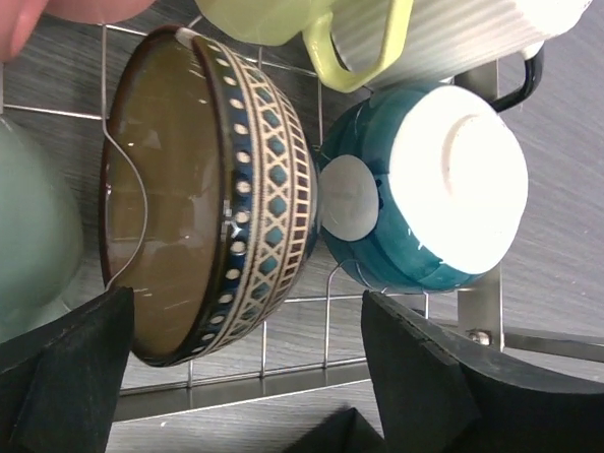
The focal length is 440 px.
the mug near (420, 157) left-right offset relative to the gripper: 76 millimetres right
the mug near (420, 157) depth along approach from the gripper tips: 72 millimetres
